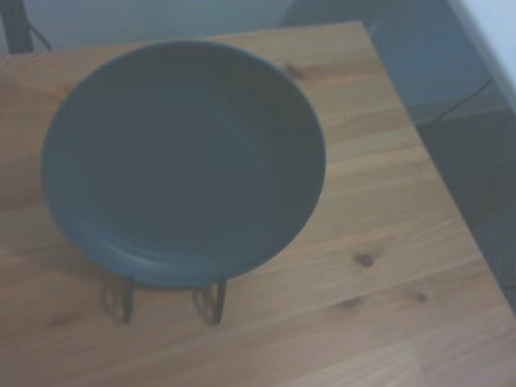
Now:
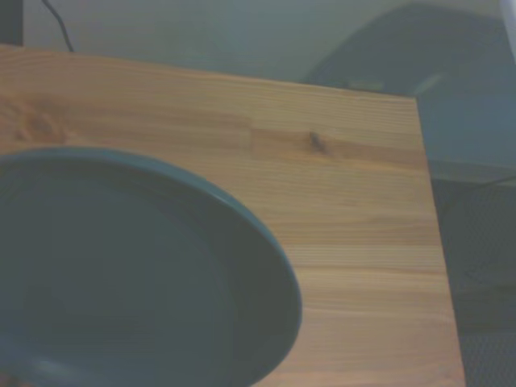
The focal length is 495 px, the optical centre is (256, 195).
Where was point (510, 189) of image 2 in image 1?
[466, 117]
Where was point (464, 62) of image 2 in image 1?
[393, 7]
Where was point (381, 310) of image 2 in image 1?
[380, 180]
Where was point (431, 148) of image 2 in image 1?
hidden
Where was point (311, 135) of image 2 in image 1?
[288, 67]
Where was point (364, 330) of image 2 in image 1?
[371, 198]
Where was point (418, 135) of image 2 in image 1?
[371, 49]
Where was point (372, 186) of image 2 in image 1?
[346, 94]
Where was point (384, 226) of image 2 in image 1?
[364, 121]
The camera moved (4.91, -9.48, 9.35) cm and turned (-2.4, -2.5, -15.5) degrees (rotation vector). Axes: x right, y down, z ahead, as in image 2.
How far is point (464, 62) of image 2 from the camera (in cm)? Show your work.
In image 1: (393, 7)
Lens distortion: small
With the camera's turn undone = (393, 7) rotated by (2.4, 2.5, 15.5) degrees = (468, 28)
Parallax in y = 28 - 62 = -34 px
Pixels from centre = 28 - 195 = -167 px
Depth = (focal length * move down - pixels from centre * move ahead) / parallax = (495 * (-9.48) - (-167) * 9.35) / (-34) = (-4692.6 - (-1561.45)) / (-34) = -3131.15 / (-34) = 92.1 cm
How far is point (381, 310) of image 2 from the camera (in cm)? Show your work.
In image 1: (380, 180)
Lens distortion: small
With the camera's turn undone = (380, 180) rotated by (2.4, 2.5, 15.5) degrees = (405, 196)
Parallax in y = 196 - 310 = -114 px
Pixels from centre = 196 - 195 = 1 px
Depth = (focal length * move down - pixels from centre * move ahead) / parallax = (495 * (-9.48) - 1 * 9.35) / (-114) = (-4692.6 - 9.35) / (-114) = -4701.95 / (-114) = 41.2 cm
